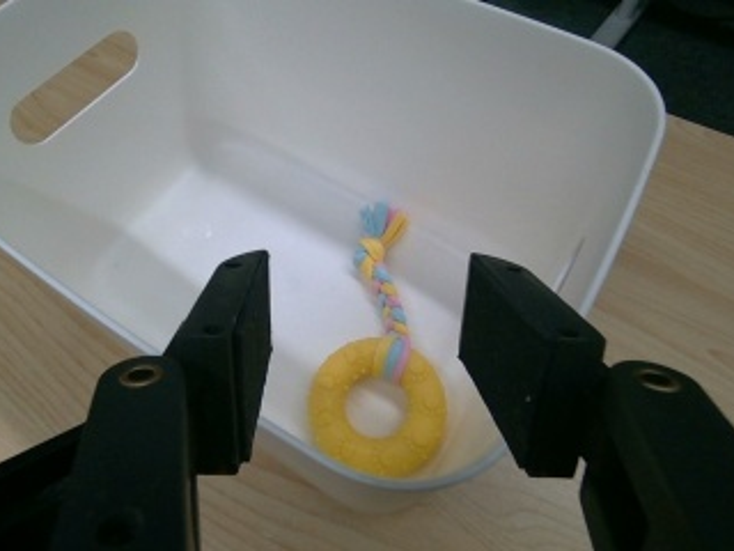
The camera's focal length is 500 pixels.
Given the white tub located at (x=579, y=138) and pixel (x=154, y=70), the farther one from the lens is pixel (x=154, y=70).
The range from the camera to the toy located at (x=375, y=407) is 27 centimetres.
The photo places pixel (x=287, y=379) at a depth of 28 centimetres.
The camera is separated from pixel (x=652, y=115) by 18 centimetres.
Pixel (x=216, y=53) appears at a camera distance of 30 centimetres.
